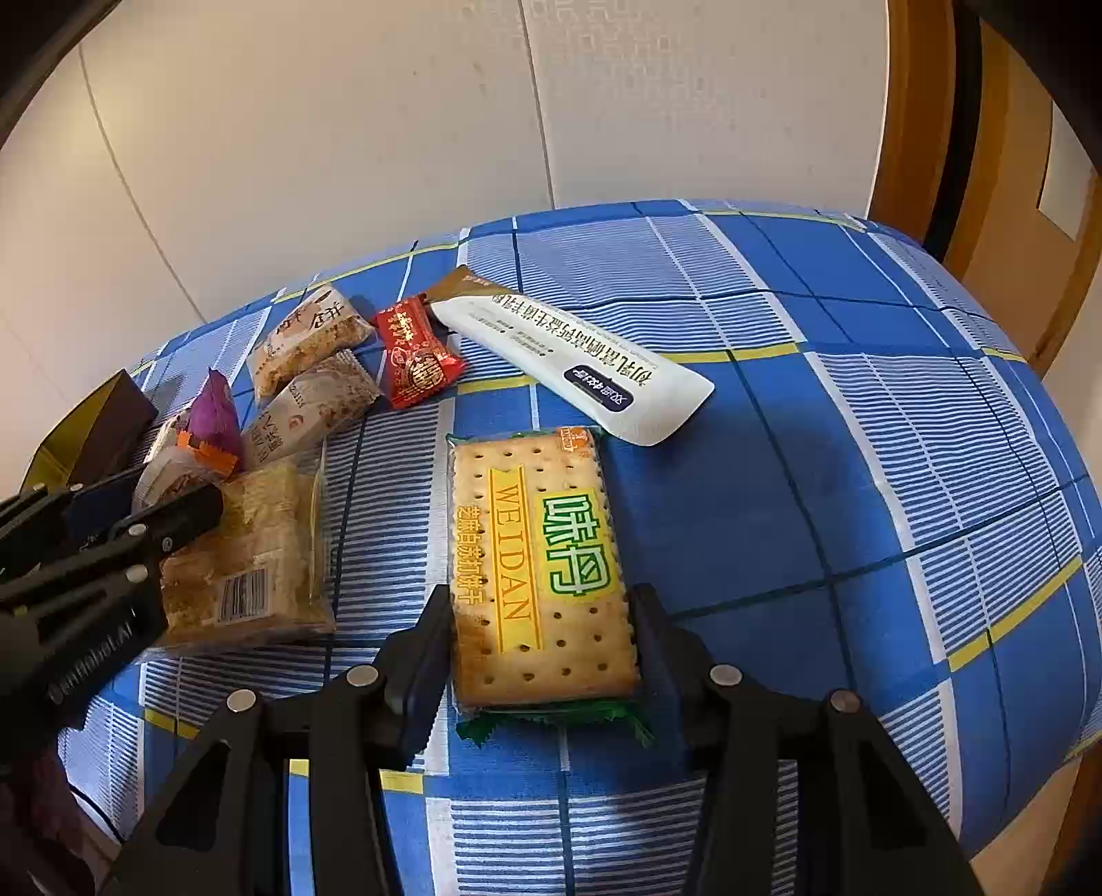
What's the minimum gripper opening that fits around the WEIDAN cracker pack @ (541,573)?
Probably around 1.8in.
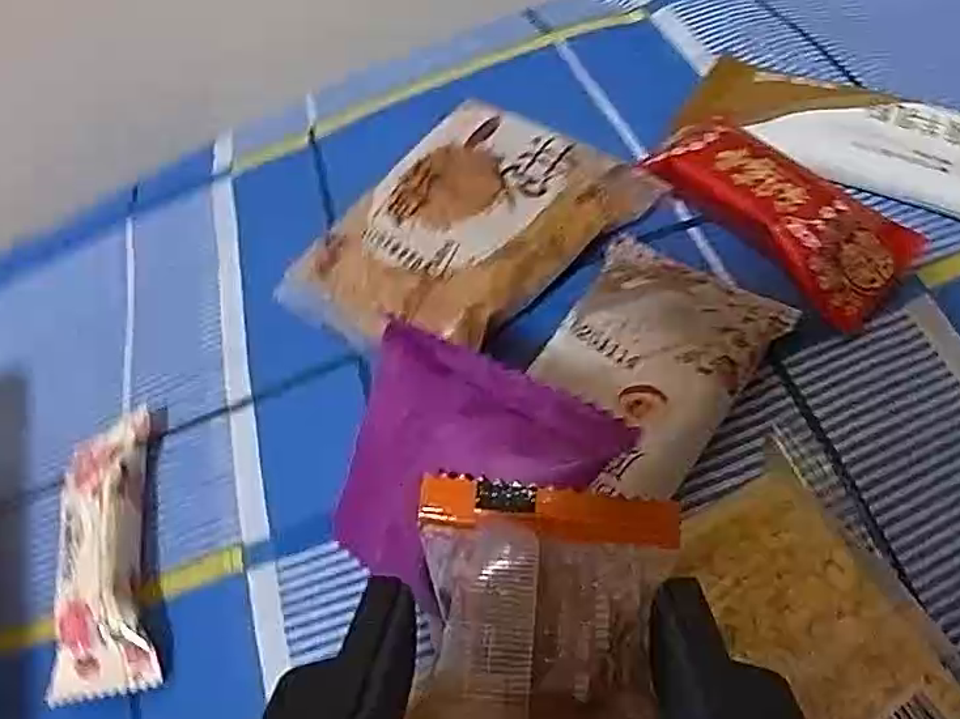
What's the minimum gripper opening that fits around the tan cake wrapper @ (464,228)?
Probably around 3.2in.
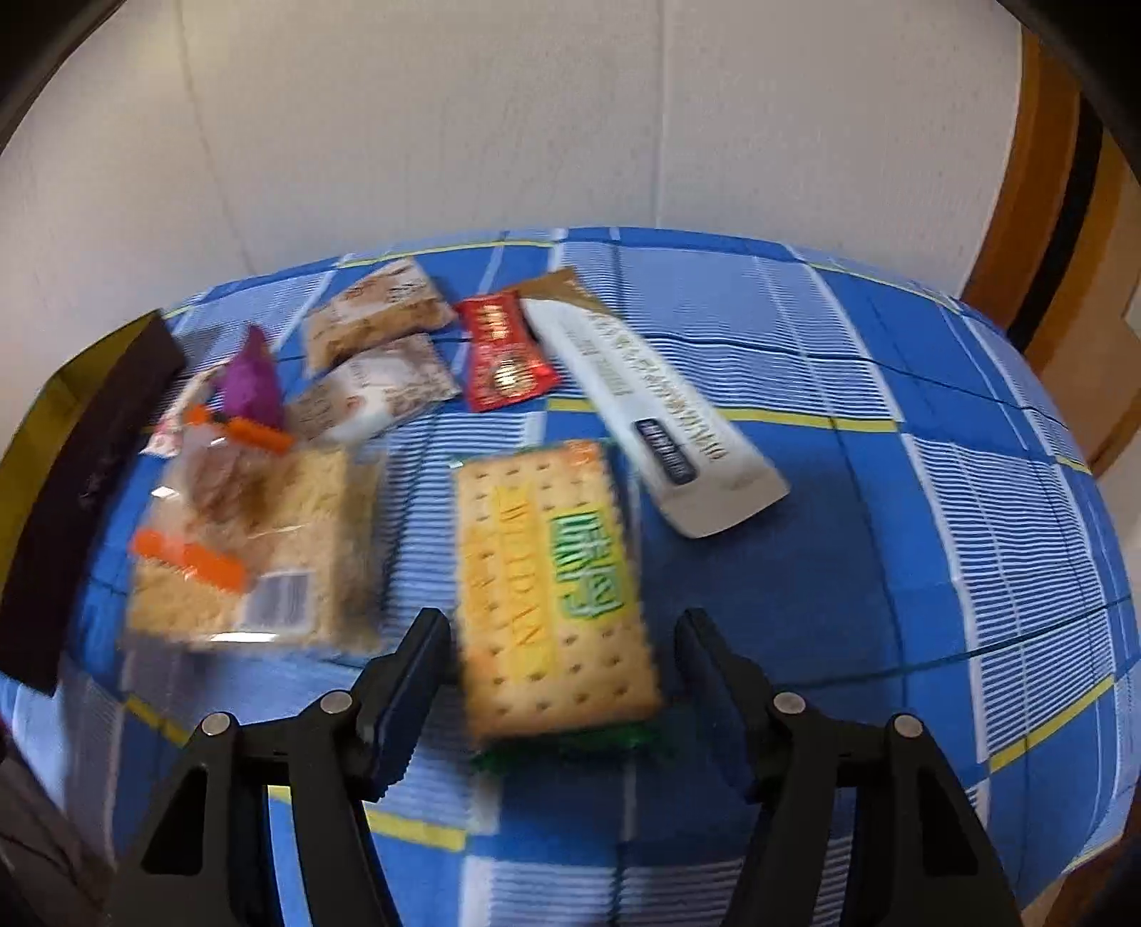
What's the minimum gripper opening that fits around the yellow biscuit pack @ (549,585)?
Probably around 1.9in.
